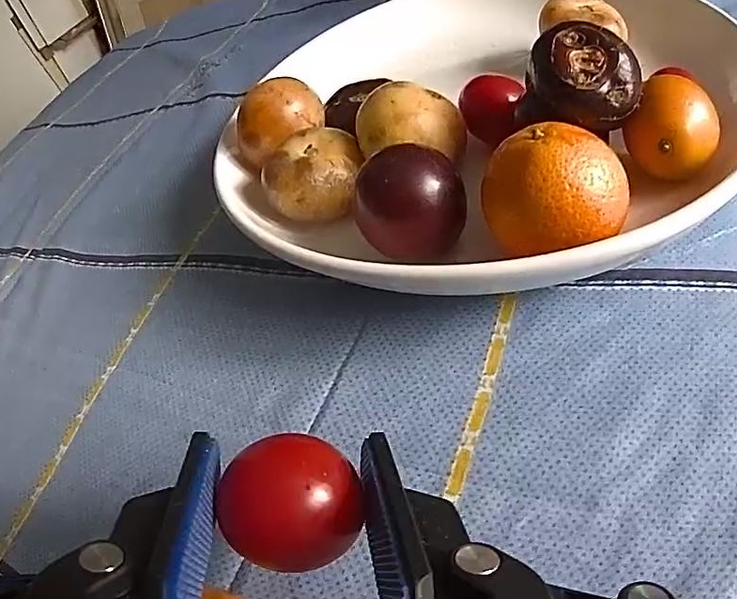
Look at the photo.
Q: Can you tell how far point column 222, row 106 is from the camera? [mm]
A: 387
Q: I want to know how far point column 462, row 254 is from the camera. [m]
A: 0.198
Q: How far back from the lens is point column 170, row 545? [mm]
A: 80
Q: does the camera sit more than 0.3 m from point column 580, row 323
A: no
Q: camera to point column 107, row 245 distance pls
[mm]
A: 309
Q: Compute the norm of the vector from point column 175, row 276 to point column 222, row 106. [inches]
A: 7.0
